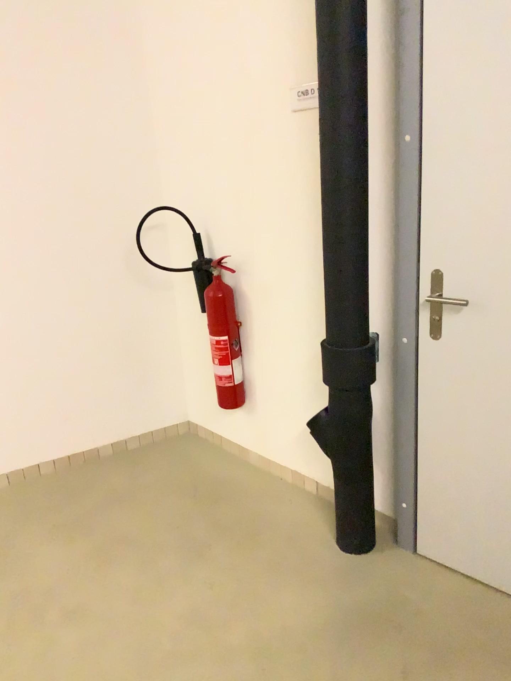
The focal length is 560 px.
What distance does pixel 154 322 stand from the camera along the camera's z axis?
2994mm

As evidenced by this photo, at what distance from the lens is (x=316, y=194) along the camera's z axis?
2096 mm

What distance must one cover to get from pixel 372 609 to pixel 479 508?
0.49m

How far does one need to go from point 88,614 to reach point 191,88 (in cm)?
215

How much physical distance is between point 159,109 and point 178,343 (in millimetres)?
1176

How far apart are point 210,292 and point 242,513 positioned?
3.22 feet

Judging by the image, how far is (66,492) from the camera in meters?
2.72

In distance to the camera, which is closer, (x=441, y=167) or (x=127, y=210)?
(x=441, y=167)

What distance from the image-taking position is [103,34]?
2584mm

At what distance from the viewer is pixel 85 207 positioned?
2715mm

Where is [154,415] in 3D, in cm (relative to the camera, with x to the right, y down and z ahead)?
(-56, 46, 314)

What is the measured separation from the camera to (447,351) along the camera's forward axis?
1820mm

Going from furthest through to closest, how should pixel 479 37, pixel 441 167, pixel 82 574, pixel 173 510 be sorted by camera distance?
pixel 173 510 → pixel 82 574 → pixel 441 167 → pixel 479 37

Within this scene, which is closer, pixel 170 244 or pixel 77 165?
pixel 77 165

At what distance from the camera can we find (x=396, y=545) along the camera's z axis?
2.17 meters

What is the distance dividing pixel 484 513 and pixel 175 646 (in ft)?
3.59

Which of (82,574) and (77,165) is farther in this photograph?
(77,165)

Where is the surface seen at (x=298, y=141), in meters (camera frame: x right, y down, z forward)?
(0.16, -0.72, 2.12)

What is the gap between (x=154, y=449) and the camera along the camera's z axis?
3.08 metres

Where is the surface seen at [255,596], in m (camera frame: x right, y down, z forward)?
(0.00, 0.92, 1.98)

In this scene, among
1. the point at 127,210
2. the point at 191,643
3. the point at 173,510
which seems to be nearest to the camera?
the point at 191,643

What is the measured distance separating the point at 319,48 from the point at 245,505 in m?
1.83

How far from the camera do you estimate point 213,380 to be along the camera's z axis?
2.66 meters
